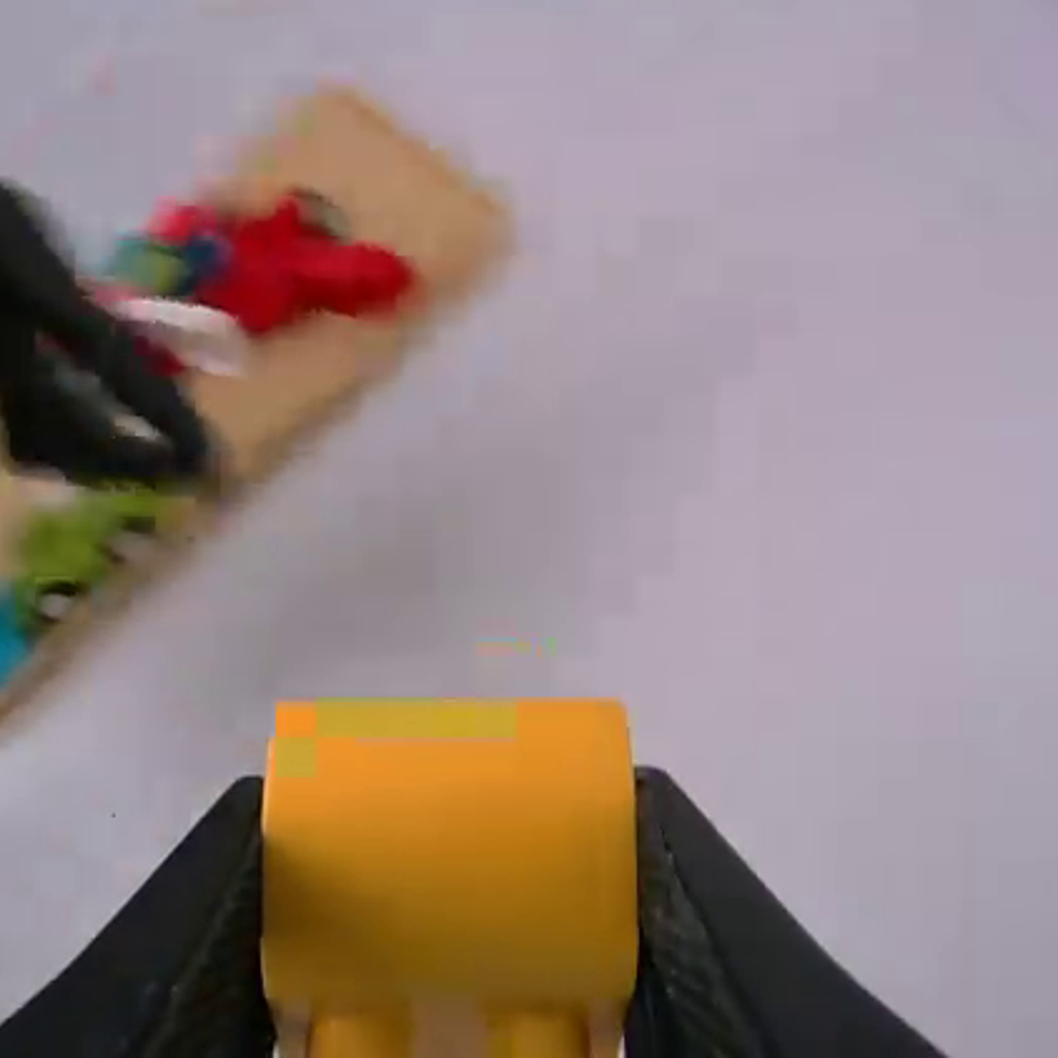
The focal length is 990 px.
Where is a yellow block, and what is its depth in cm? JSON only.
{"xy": [450, 843], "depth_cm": 8.3}
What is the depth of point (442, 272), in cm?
45.7
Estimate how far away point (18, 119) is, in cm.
70.4
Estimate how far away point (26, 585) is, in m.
0.458
